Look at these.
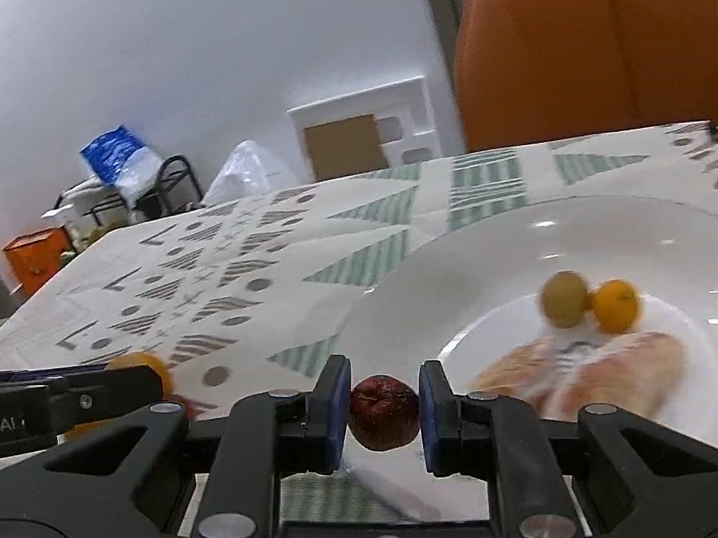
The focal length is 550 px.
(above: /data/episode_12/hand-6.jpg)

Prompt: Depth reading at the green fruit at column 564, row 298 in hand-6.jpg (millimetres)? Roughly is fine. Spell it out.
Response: Two hundred forty-four millimetres.

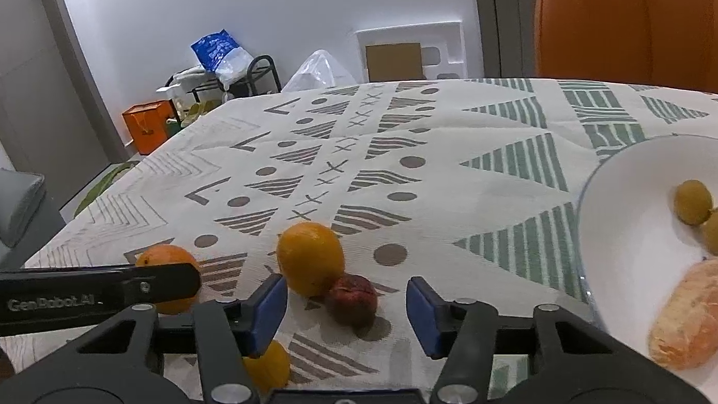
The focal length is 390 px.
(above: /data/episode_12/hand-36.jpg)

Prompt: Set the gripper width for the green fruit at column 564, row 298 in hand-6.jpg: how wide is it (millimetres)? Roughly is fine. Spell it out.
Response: Twenty-five millimetres.

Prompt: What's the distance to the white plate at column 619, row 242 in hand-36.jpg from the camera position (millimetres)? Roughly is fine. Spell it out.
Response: One hundred fifty-six millimetres.

